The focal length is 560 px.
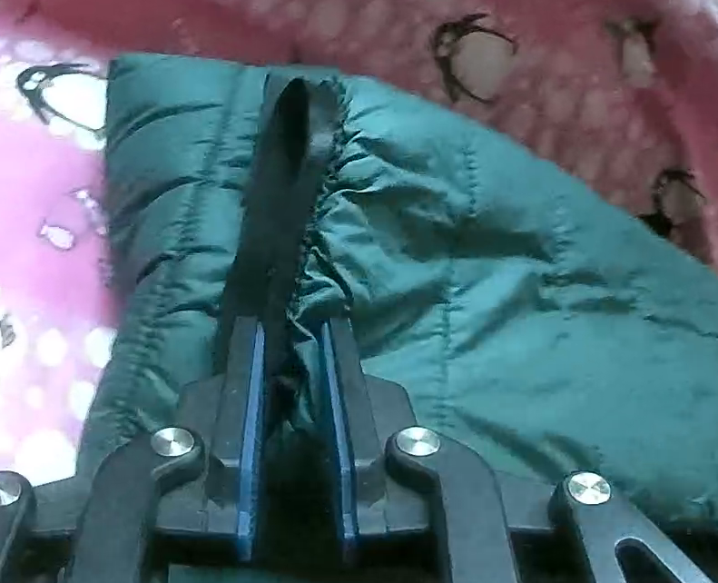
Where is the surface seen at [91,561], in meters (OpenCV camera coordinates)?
(-0.031, 0.035, 0.058)

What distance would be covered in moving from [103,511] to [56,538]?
0.035 ft

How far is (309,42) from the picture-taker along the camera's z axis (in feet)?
0.911

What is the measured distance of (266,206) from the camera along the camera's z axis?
0.150m

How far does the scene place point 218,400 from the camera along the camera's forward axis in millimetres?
95

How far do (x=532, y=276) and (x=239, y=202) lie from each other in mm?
100

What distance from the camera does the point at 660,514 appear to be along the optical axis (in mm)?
172

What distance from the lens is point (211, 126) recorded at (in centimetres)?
17.1

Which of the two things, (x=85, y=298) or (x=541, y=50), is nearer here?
(x=85, y=298)

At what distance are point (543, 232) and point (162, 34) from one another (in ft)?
0.696

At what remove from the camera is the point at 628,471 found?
0.167m

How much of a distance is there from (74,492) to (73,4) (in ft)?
0.862

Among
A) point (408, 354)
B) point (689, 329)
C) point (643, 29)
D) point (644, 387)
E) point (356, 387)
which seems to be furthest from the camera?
point (643, 29)

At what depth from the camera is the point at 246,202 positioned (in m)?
0.156

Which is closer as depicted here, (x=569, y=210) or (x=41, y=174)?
(x=41, y=174)

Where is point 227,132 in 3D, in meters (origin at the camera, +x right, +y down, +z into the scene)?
(-0.042, -0.051, 0.171)

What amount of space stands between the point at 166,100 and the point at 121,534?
0.151m

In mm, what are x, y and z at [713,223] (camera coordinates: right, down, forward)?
(276, -40, 369)

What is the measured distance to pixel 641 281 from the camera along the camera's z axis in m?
0.227

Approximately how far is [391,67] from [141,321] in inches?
8.53

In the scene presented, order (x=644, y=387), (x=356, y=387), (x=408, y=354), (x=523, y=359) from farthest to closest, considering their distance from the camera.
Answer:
(x=644, y=387), (x=523, y=359), (x=408, y=354), (x=356, y=387)

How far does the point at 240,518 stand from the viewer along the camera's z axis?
73 mm
